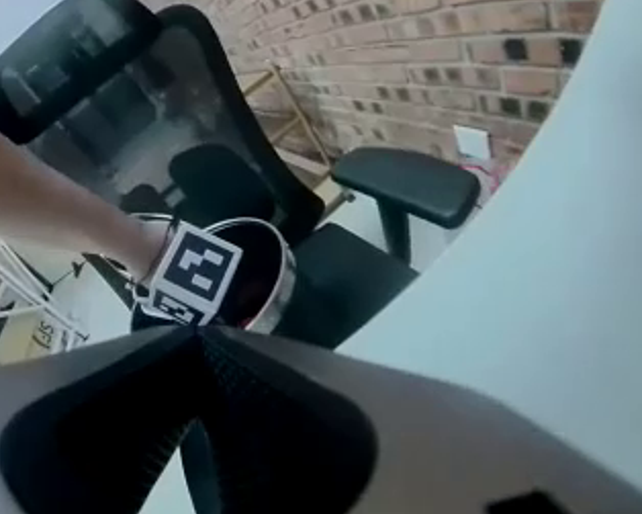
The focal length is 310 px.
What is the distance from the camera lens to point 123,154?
468 millimetres

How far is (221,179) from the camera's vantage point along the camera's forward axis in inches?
24.55

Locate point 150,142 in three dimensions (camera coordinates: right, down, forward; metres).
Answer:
(-0.311, -0.208, 0.487)

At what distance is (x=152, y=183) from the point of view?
21.02 inches

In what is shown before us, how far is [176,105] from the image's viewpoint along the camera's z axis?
18.89 inches

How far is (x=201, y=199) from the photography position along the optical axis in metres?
0.62

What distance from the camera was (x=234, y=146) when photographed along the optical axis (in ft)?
1.96

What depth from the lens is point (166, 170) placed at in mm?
538

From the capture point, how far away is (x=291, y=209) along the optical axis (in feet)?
2.50

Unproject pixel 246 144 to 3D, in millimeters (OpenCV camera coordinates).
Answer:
(-148, -234, 613)

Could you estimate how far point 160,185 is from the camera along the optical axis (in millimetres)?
546
